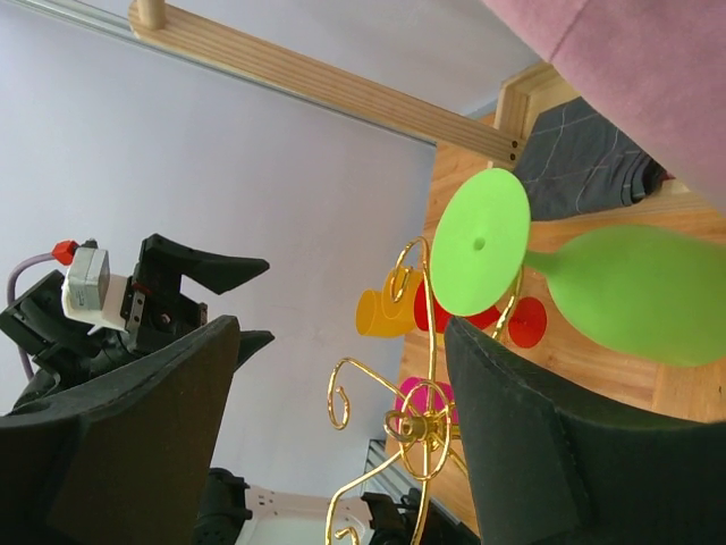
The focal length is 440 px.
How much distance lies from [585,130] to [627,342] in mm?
404

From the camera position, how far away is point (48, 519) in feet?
0.206

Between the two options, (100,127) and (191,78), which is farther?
(191,78)

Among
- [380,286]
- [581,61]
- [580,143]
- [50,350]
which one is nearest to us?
[581,61]

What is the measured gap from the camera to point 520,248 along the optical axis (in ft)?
0.620

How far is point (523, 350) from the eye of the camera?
63.7 cm

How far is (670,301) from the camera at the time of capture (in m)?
0.228

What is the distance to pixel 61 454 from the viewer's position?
0.062 metres

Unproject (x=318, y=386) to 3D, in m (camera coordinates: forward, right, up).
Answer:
(0.968, -0.091, -0.256)

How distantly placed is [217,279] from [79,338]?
142 millimetres

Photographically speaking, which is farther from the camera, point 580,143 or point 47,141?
point 47,141

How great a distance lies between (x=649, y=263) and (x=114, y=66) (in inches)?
36.37

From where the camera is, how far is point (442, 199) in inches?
36.87

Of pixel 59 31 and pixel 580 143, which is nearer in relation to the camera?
pixel 580 143

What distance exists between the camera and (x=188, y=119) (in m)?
0.864

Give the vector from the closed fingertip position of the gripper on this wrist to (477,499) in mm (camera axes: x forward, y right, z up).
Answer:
(-37, 36, -39)

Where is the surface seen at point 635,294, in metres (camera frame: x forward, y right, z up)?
(0.229, 0.144, -0.013)

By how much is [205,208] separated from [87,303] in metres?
0.535

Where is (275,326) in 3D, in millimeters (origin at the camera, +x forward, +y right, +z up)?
(932, -178, -120)

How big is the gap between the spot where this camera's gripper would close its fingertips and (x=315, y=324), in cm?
82.8

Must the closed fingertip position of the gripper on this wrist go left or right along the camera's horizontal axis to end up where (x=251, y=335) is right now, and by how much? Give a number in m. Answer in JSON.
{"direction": "left", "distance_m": 0.095}

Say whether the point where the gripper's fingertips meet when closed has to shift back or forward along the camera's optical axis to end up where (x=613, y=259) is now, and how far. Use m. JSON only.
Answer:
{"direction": "forward", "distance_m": 0.082}

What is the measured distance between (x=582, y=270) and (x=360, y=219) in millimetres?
788

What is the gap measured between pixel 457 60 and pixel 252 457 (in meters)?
0.857

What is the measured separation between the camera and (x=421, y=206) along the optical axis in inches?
41.67

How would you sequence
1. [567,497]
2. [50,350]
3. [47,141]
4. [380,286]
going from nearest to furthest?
1. [567,497]
2. [50,350]
3. [47,141]
4. [380,286]

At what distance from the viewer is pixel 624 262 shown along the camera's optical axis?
0.229 meters
